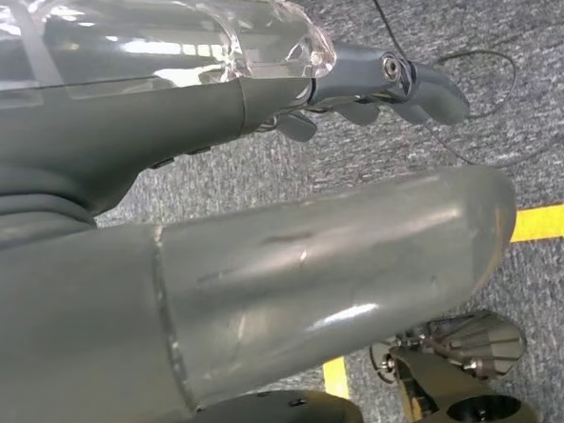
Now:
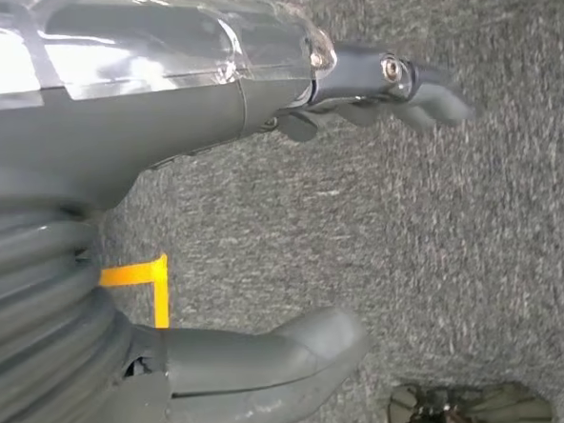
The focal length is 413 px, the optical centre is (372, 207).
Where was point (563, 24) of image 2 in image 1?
out of view
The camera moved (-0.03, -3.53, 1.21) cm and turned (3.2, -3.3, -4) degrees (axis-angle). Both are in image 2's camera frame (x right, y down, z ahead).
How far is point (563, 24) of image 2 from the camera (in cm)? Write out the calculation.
In image 1: out of view, so can't triangulate
Estimated depth ≈ 44.4 cm
